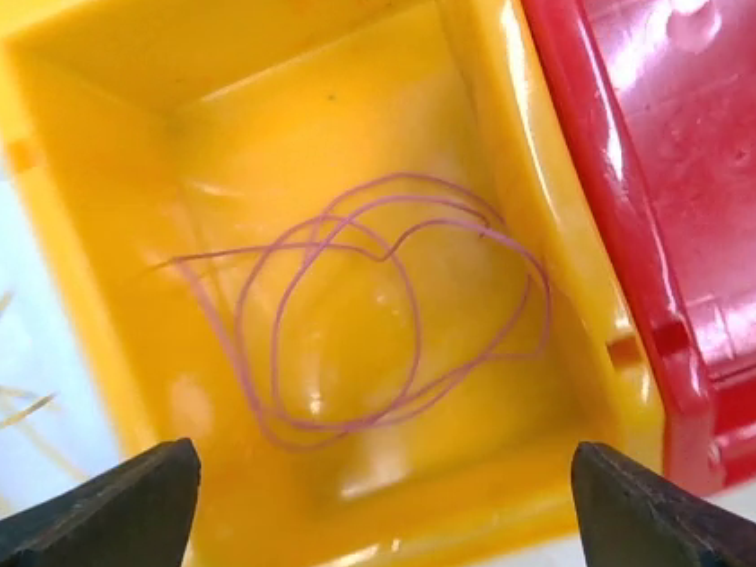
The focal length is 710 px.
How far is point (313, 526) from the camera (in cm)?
23.0
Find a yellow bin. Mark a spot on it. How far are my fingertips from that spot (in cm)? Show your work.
Where the fingertips would meet: at (383, 454), depth: about 14.9 cm
Yellow bin: at (187, 90), depth: about 21.3 cm
Forward = object depth - fingertip depth = 21.3 - 14.9 = 6.4 cm
Right of the fingertips: about -6.2 cm
Down from the fingertips: about -10.4 cm
Total distance = sqrt(forward^2 + right^2 + down^2) = sqrt(6.4^2 + (-6.2)^2 + (-10.4)^2) = 13.7 cm
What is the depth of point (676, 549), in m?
0.095
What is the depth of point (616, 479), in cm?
12.3
